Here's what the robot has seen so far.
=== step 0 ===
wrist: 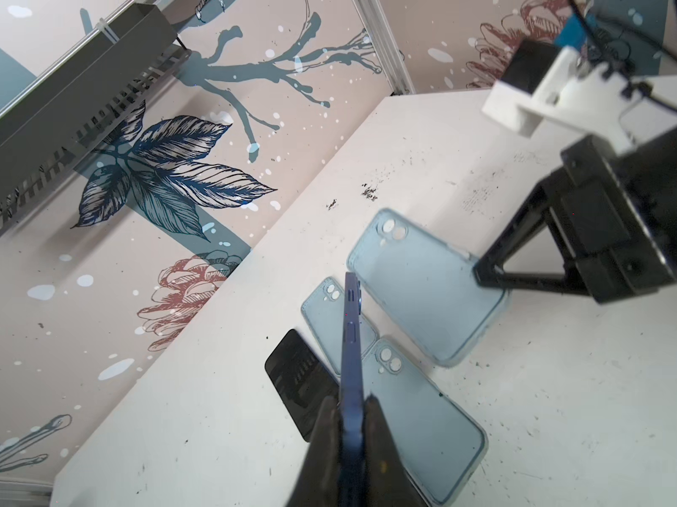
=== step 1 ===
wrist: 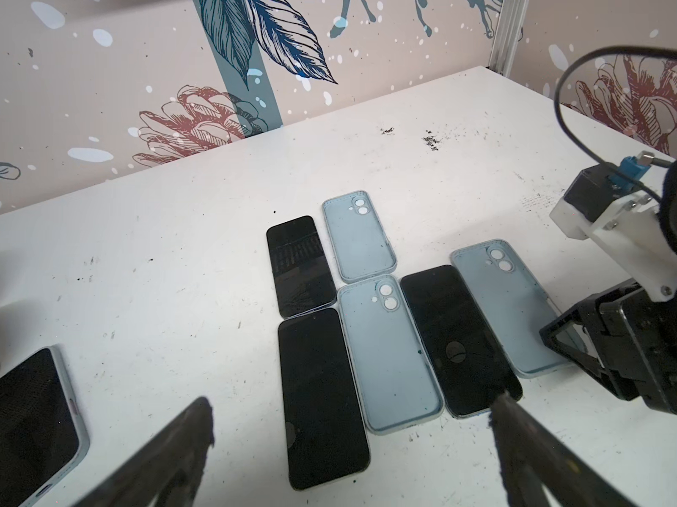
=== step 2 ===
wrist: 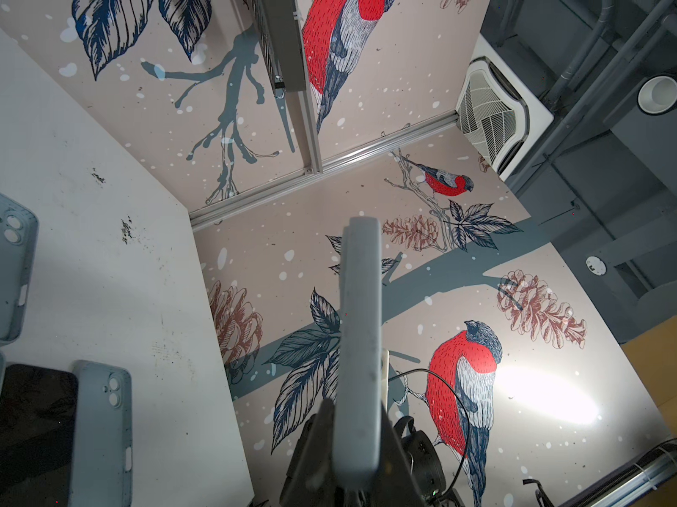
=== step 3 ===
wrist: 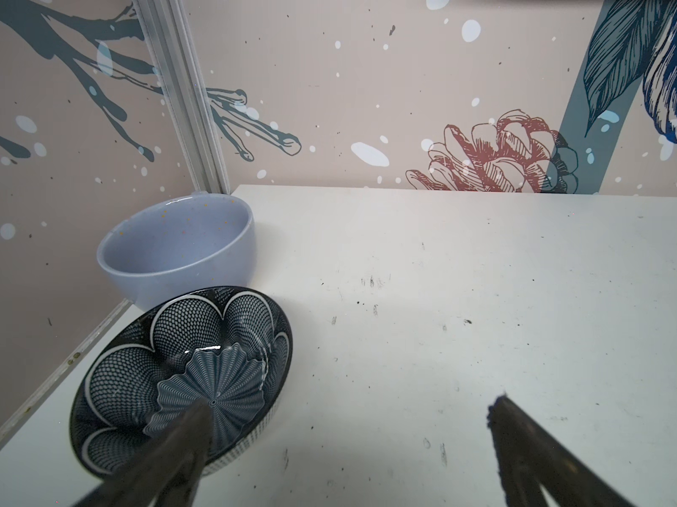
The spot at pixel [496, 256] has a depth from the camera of 32.4 cm.
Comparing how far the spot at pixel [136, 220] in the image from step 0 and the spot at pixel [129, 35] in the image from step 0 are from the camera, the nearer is the spot at pixel [129, 35] in the image from step 0.
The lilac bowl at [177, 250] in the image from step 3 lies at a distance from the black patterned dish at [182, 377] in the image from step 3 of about 13.3 cm.
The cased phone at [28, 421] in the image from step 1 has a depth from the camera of 30.0 cm.
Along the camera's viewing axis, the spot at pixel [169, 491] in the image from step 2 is 39.8 cm out.
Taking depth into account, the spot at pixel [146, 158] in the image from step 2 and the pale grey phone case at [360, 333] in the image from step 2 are 80.0 cm apart.
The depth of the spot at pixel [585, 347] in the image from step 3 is 22.8 cm.
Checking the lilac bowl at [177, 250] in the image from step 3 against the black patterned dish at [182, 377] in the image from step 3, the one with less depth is the black patterned dish.
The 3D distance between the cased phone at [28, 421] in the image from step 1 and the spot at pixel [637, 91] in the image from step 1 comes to 95.2 cm.
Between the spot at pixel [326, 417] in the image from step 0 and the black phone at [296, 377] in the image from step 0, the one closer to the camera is the spot at pixel [326, 417] in the image from step 0.
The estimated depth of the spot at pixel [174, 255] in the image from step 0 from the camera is 63.3 cm.
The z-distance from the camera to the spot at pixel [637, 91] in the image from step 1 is 47.6 cm.
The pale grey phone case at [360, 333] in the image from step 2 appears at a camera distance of 7.4 cm.
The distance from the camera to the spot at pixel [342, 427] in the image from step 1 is 25.9 cm.
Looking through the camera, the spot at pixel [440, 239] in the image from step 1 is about 38.2 cm away.
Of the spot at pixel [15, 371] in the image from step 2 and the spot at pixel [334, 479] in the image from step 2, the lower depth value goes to the spot at pixel [334, 479] in the image from step 2.
